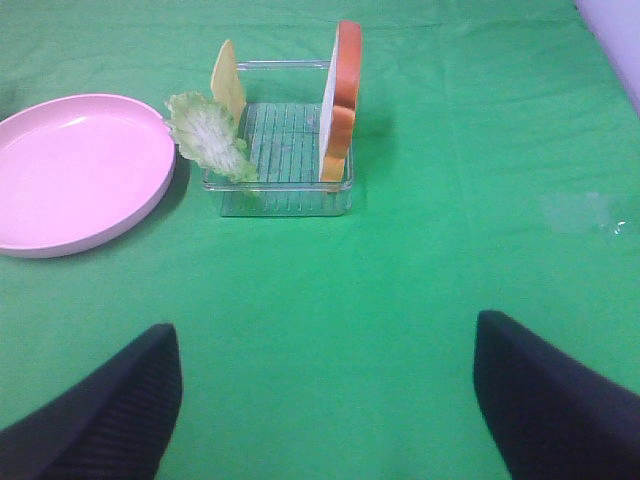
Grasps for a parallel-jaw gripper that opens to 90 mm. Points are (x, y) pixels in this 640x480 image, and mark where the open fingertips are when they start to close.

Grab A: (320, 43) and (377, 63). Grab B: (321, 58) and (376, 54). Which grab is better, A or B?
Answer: B

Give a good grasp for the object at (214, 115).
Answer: [[317, 78], [380, 73]]

